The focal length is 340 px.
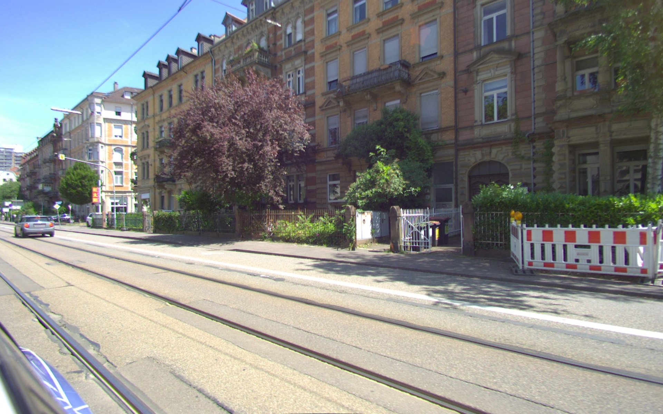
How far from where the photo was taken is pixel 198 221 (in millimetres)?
21028

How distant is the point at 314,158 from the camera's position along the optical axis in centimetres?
2282

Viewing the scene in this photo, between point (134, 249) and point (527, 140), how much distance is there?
17673 mm

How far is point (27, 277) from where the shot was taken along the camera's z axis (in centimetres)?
826

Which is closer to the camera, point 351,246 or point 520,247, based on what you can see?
point 520,247

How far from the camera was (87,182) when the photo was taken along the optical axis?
4980cm

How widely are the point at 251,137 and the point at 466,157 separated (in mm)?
10679

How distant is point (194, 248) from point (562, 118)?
1532 cm

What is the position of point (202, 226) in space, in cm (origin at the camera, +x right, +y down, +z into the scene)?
(-847, 140, 2366)

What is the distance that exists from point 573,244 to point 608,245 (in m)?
0.68

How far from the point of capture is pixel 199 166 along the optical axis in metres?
19.9

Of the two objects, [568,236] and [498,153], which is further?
[498,153]

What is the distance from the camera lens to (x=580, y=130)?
1187 centimetres

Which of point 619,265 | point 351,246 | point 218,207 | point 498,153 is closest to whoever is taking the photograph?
point 619,265

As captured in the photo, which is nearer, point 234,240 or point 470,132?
point 470,132

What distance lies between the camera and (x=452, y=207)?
55.5 feet

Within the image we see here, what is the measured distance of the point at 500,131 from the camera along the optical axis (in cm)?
1523

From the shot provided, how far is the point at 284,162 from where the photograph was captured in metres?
20.7

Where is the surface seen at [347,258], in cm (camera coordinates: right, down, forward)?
(66, 157, 1053)

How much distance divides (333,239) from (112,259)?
7.80m

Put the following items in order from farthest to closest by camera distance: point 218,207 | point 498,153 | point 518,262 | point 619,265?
1. point 218,207
2. point 498,153
3. point 518,262
4. point 619,265

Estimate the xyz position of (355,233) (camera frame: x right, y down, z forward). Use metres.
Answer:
(1.10, 1.00, 12.99)

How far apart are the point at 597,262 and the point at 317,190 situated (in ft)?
55.6
